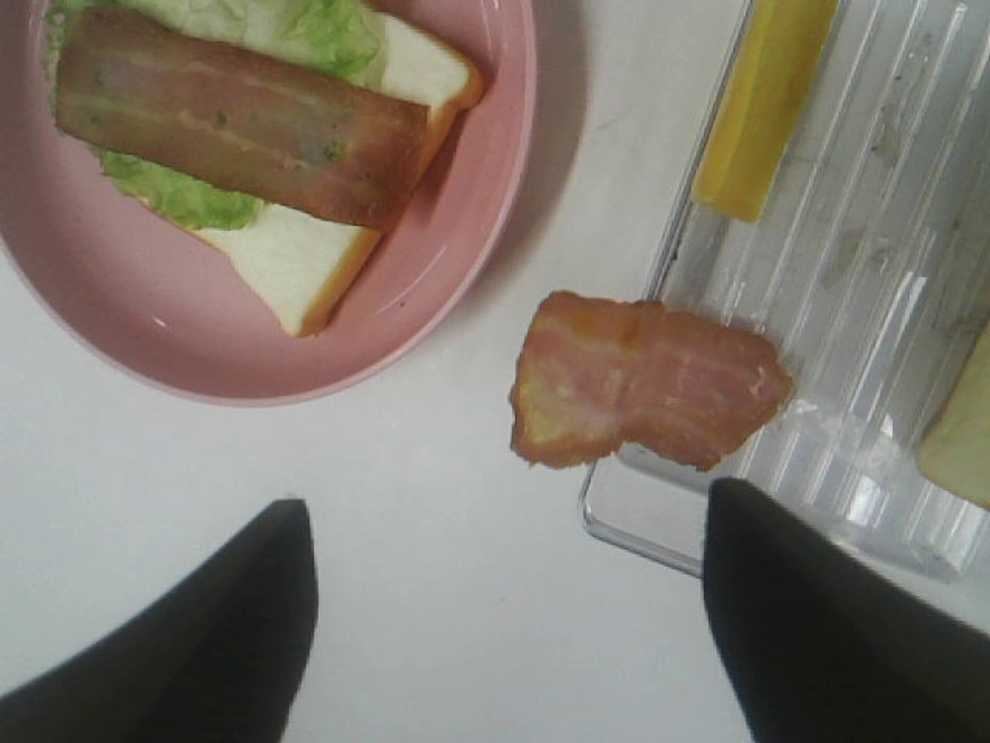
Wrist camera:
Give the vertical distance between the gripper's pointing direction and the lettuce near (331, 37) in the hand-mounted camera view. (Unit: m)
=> up 0.074
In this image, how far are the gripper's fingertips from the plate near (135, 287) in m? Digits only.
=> 0.224
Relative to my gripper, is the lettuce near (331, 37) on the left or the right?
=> left
